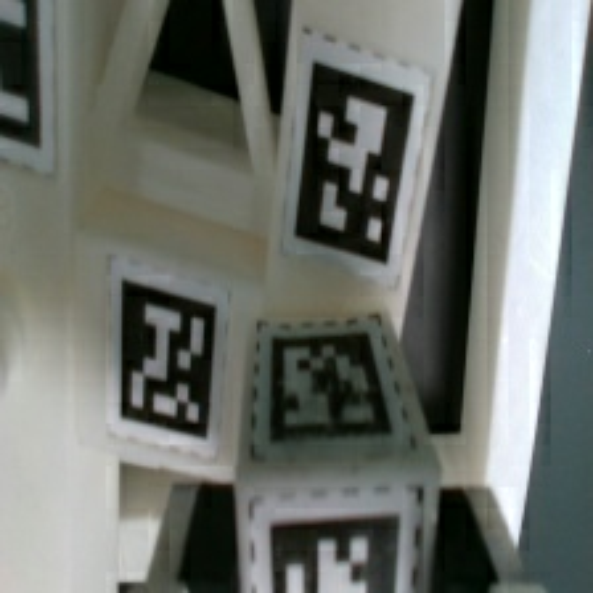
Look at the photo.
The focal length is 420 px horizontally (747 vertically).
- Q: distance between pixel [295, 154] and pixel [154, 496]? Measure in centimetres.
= 14.9
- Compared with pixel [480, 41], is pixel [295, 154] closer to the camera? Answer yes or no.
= Yes
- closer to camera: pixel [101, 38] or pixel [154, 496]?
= pixel [101, 38]
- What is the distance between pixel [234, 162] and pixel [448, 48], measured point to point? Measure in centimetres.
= 4.5
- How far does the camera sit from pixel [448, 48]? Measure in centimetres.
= 7.8
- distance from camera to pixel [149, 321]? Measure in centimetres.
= 9.1
